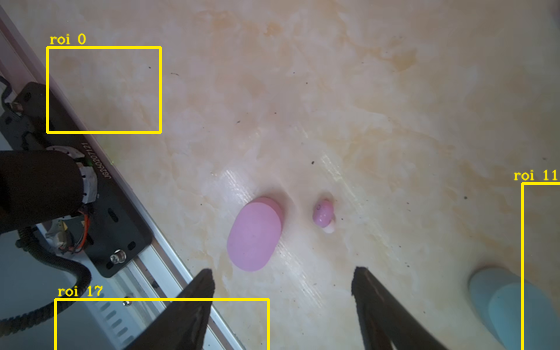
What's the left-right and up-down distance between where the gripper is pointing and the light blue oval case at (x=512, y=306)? right by 0.169 m, down by 0.061 m
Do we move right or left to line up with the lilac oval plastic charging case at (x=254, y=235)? left
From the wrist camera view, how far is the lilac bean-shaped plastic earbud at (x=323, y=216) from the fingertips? about 0.082 m
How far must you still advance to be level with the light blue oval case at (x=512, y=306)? about 0.026 m
